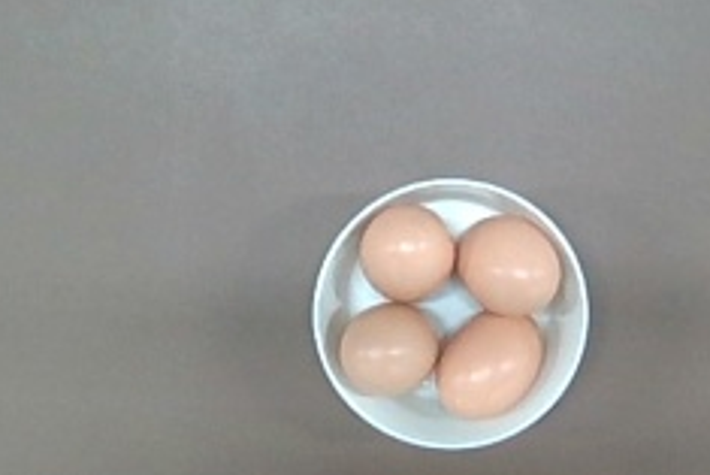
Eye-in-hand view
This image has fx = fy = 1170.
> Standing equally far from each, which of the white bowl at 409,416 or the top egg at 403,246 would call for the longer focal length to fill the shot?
the top egg
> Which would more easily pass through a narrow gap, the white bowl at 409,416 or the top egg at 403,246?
the top egg
